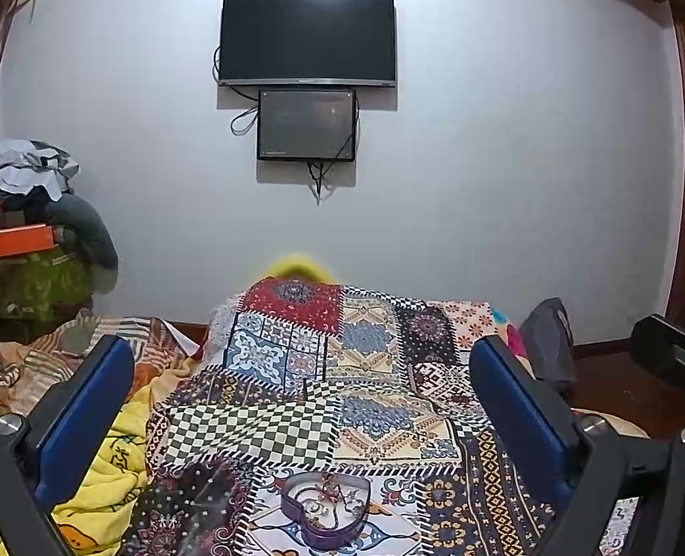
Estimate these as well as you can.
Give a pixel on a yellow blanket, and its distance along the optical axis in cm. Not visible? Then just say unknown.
(104, 498), 43.5cm
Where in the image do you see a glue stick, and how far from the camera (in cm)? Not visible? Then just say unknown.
unknown
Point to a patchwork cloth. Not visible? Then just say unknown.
(367, 393)
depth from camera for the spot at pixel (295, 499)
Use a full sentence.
The spot at pixel (295, 499) sits 40.7cm from the camera.
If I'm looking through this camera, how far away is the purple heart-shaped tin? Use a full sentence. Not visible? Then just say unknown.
The purple heart-shaped tin has a depth from the camera of 39.7cm.
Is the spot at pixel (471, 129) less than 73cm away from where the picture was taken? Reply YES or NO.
NO.
